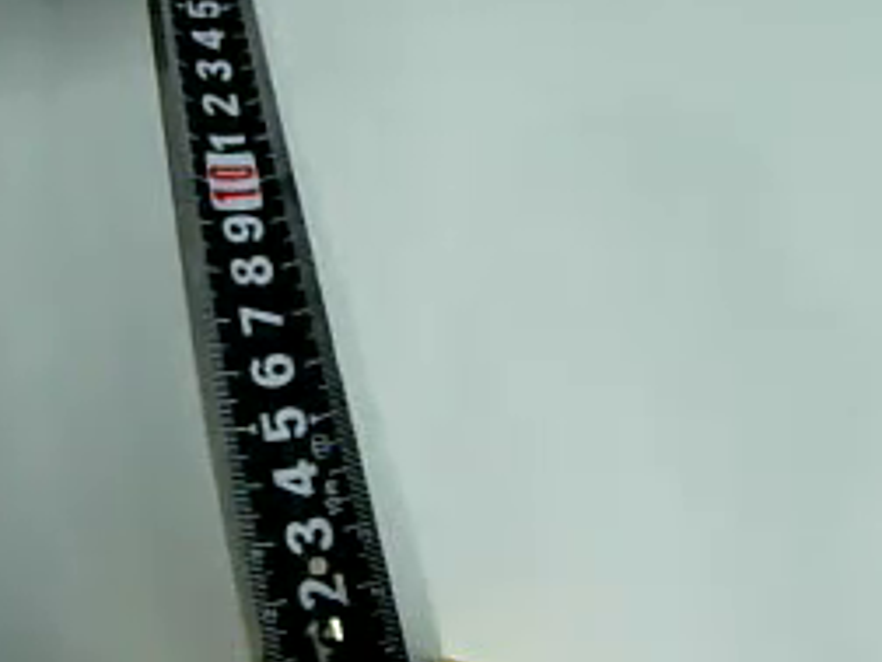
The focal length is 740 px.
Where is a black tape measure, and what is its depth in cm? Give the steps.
Pixel: (292, 478)
Opposite edges: (196, 329), (319, 300)
Span in pixels = √((319 - 196)² + (329 - 300)²) = 126 px
Actual span ≈ 2.2 cm
Depth = focal length · actual span / span in pixels = 740 · 2.2 / 126 = 12.9 cm
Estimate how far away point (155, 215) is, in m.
0.158
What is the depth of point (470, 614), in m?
0.129
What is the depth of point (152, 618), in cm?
13.0
